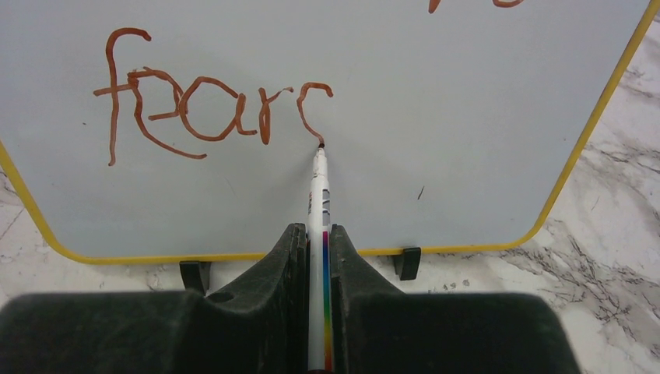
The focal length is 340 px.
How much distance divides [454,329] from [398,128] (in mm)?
173

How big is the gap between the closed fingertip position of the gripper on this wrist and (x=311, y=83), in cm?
7.9

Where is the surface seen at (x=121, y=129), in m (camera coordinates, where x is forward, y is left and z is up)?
(0.180, 0.113, 0.032)

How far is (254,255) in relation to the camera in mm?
242

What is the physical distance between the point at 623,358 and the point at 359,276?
326 mm

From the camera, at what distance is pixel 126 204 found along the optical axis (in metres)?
0.207

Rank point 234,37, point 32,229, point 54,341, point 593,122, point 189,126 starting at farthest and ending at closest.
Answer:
point 32,229 > point 593,122 > point 189,126 > point 234,37 > point 54,341

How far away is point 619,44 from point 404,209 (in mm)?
149

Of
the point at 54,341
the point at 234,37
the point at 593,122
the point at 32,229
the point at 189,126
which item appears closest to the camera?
the point at 54,341

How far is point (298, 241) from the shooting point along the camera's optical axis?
120 millimetres

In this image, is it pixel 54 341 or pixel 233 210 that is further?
pixel 233 210

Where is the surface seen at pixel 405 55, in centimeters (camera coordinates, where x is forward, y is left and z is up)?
(17.3, -3.7, 6.8)

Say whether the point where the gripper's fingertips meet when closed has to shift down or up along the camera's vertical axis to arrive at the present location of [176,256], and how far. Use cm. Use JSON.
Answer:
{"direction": "down", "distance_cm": 2.8}

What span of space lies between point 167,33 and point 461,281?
271 millimetres

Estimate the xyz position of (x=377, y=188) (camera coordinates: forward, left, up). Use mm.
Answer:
(219, -29, 0)

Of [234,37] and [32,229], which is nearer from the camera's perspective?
[234,37]

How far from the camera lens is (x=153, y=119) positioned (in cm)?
17.9

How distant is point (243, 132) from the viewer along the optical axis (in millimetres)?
188

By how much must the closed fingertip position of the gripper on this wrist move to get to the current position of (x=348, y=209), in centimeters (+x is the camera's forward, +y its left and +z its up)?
(7.8, -1.6, 0.5)

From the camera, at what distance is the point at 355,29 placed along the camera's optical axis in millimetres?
164

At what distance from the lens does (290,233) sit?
0.415 ft

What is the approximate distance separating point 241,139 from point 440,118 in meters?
0.115

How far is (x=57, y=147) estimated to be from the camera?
182 millimetres

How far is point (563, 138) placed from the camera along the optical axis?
0.212 metres

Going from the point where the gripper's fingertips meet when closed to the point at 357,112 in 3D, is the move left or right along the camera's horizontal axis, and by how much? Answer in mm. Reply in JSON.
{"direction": "right", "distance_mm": 19}

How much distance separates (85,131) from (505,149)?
243 millimetres
